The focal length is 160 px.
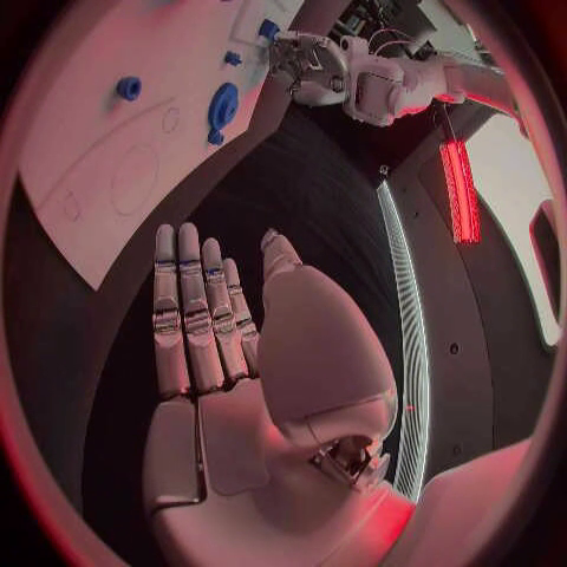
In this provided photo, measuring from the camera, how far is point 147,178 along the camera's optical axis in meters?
0.12

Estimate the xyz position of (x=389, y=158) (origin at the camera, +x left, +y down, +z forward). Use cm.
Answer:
(-185.8, -169.5, 199.1)

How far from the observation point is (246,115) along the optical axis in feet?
0.88

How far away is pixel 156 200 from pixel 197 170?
113 millimetres

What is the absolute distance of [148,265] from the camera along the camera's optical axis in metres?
0.22

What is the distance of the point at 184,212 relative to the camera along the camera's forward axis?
27.3cm

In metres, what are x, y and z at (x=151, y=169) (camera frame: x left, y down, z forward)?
(0.142, -0.102, 0.124)

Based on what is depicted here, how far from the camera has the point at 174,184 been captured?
18.3 cm

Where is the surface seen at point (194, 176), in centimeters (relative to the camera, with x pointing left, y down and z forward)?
(15.6, -15.7, 24.1)

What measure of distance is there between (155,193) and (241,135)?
0.916 feet

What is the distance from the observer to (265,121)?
415 millimetres

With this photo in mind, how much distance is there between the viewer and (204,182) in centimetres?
29.5

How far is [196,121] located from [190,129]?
12 mm

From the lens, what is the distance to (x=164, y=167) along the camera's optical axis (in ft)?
0.47

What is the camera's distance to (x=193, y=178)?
24.2 centimetres
